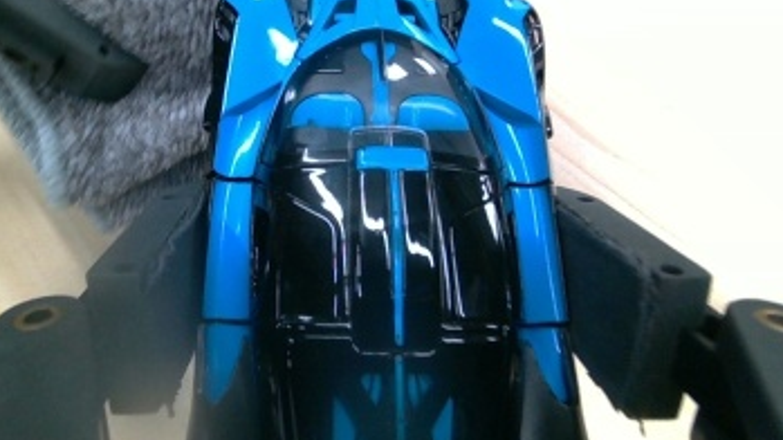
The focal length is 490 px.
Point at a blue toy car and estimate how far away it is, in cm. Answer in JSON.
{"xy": [384, 304], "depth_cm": 7.2}
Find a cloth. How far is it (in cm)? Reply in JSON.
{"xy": [111, 151], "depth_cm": 12.9}
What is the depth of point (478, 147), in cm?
7.9
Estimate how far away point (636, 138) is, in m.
0.20
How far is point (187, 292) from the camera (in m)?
0.07
